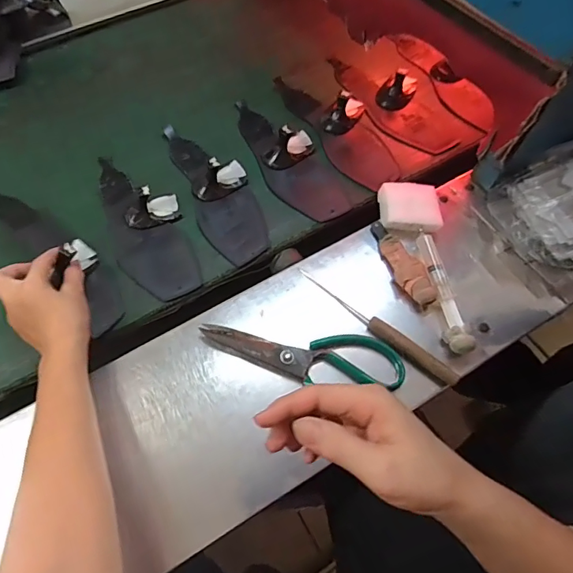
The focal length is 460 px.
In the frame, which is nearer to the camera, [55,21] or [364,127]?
[364,127]

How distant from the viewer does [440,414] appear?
1278mm

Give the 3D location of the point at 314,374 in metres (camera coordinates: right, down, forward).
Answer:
(0.028, 0.091, 0.505)

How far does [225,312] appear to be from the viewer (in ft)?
1.71

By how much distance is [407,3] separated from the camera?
1.803ft

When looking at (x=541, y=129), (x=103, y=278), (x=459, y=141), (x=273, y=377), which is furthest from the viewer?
(x=459, y=141)

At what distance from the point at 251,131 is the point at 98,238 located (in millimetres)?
277

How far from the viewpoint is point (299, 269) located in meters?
0.55

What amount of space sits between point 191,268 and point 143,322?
87 mm

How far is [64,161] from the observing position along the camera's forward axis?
2.034ft

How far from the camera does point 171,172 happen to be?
62.3cm

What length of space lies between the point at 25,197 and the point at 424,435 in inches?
21.71

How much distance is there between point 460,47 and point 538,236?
0.784ft

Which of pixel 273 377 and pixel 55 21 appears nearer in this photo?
pixel 273 377

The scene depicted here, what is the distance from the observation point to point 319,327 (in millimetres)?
530

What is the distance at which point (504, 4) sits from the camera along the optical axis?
46.0cm

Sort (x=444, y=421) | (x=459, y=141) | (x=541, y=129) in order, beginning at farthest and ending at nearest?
(x=444, y=421) → (x=459, y=141) → (x=541, y=129)

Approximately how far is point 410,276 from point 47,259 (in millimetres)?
400

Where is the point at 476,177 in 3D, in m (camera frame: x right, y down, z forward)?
(0.248, -0.146, 0.614)

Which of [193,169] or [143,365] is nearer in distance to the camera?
[143,365]

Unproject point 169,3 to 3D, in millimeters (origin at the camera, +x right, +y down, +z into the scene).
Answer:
(-224, -544, 808)

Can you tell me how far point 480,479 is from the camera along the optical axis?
32.8 cm

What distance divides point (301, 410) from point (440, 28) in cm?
47.3
